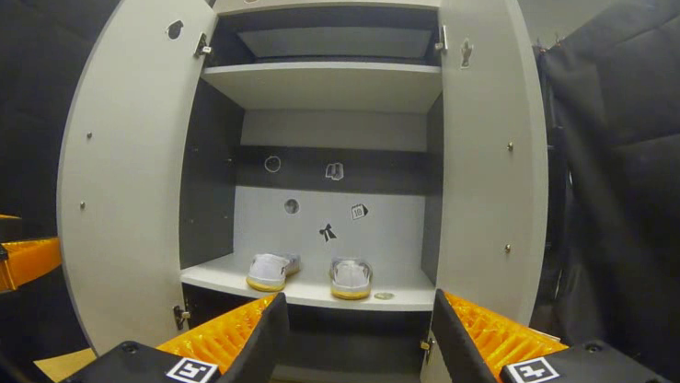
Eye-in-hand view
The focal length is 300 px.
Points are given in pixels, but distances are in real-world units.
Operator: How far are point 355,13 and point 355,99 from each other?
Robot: Approximately 23 centimetres.
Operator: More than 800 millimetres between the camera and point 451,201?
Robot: no
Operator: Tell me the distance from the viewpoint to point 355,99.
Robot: Close to 65 centimetres.
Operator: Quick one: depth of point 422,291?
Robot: It's about 50 centimetres away.
